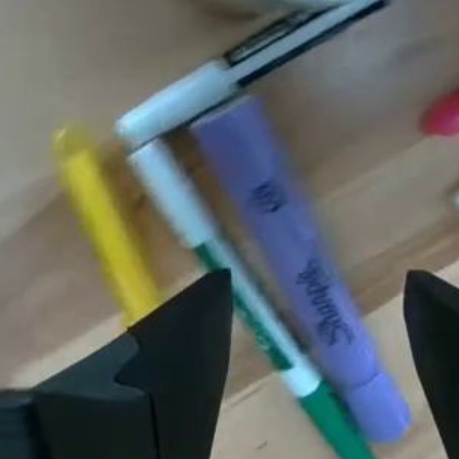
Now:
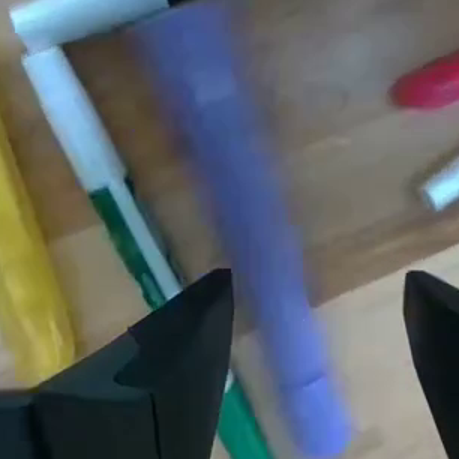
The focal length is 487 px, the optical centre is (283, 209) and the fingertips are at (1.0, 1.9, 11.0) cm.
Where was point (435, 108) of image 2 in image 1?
[456, 132]
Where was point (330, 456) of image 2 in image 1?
[392, 439]
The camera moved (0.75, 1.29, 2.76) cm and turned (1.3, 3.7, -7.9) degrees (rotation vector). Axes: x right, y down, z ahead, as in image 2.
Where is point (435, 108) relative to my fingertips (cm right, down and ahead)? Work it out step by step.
Match in image 1: (456, 132)
Lens distortion: small
Corrected for the turn = (456, 132) rotated by (-1.3, -3.7, 7.9) degrees = (429, 167)
Disparity in y = 167 − 108 = 59 px
Pixels from centre = 167 − 209 = -42 px
Depth = (focal length × move down − pixels from centre × move ahead) / disparity = (487 × 1.29 − (-42) × 2.76) / 59 = (628.23 − (-115.92)) / 59 = 744.15 / 59 = 12.6 cm
Right of the camera = (x − centre x) × depth / focal length = (435 − 283) × 12.6 / 487 = 3.9 cm
Down from the camera = (y − centre y) × depth / focal length = (108 − 209) × 12.6 / 487 = -2.6 cm
From the fingertips = (right, down, depth) − fingertips = (3.9, -2.6, 12.6) − (1.0, 1.9, 11.0) = (2.9, -4.5, 1.6) cm
Would closing now pinch that exact spot? no
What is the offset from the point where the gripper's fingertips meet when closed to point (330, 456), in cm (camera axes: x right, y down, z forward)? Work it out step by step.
Match in image 1: (392, 439)
Lens distortion: too large to triangulate
Estimated depth ≈ 15.2 cm
Right of the camera = (x − centre x) × depth / focal length = (330 − 283) × 15.2 / 487 = 1.5 cm
Down from the camera = (y − centre y) × depth / focal length = (456 − 209) × 15.2 / 487 = 7.7 cm
From the fingertips = (right, down, depth) − fingertips = (1.5, 7.7, 15.2) − (1.0, 1.9, 11.0) = (0.5, 5.8, 4.2) cm
Would closing now pinch that exact spot? no
